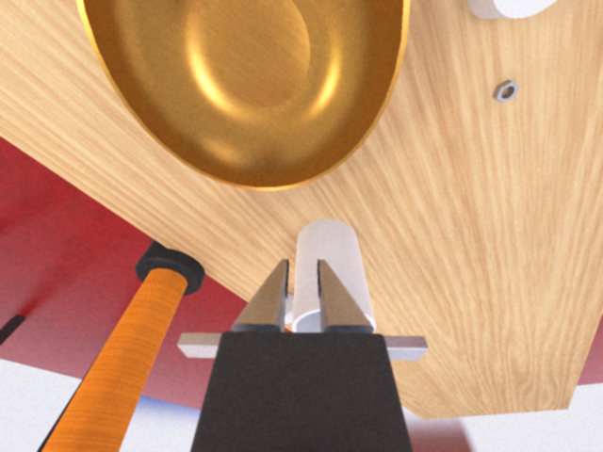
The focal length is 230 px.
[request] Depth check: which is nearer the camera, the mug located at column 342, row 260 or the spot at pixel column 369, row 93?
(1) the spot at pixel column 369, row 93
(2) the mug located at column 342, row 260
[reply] 1
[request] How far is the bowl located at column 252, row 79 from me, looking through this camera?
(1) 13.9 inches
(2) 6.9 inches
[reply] 2
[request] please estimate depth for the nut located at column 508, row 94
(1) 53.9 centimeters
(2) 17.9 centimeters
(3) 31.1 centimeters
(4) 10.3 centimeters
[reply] 2
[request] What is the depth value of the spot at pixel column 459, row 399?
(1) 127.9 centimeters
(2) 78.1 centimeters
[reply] 2
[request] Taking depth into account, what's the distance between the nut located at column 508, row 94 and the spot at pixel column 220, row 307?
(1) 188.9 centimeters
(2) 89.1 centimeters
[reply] 1
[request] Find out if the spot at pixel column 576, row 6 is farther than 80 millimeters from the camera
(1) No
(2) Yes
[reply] 2
